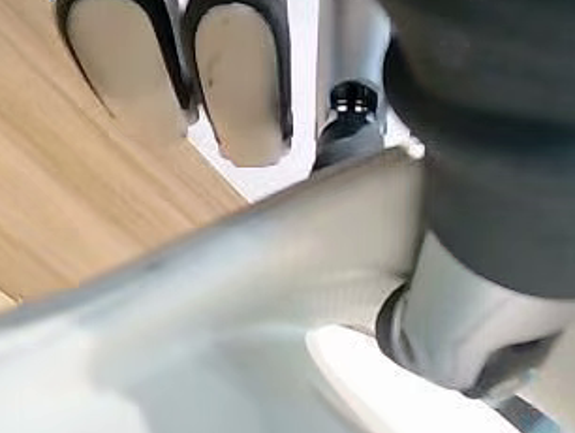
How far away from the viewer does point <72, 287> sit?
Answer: Estimated at 13.1 centimetres.
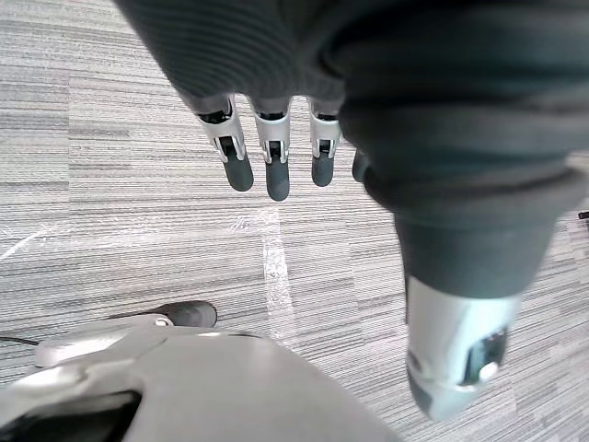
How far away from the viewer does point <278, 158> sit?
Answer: Estimated at 16.2 centimetres.
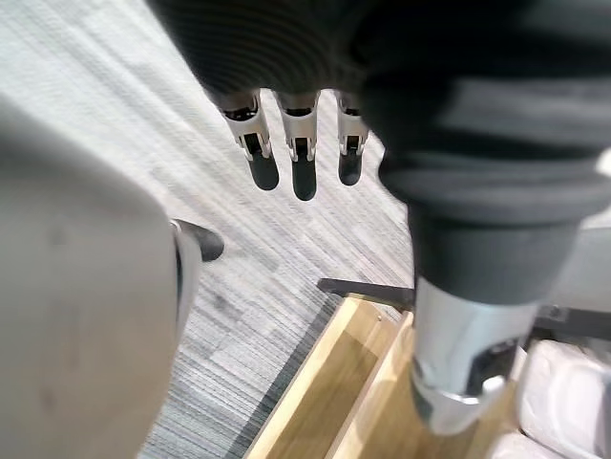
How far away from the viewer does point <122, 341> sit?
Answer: Estimated at 13.2 centimetres.
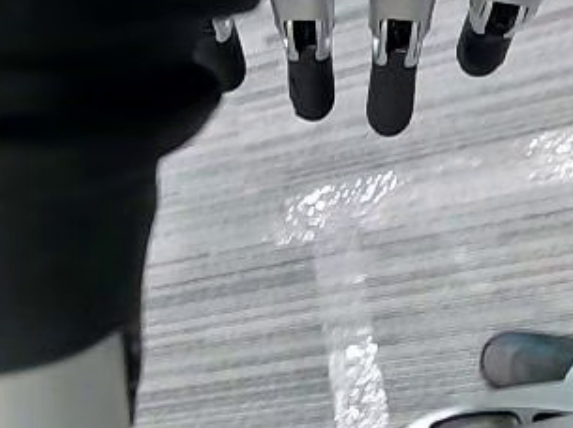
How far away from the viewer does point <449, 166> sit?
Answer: Estimated at 54.7 centimetres.
